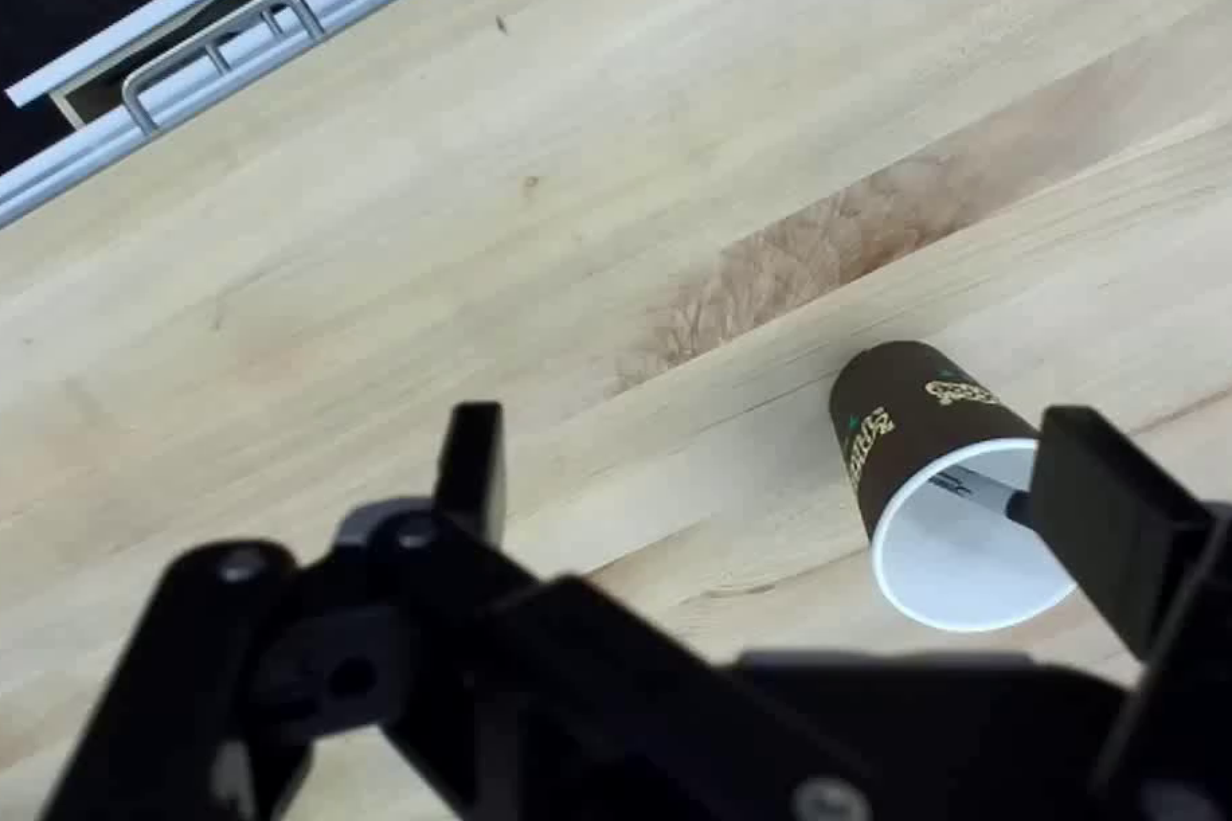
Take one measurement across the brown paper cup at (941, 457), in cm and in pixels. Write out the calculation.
Actual size ≈ 12.7 cm
Endpoints: (911, 342), (986, 631)
Size in pixels = √((986 − 911)² + (631 − 342)²) = 299 px
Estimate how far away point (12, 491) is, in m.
0.458
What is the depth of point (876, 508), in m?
0.369
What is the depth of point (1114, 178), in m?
0.421
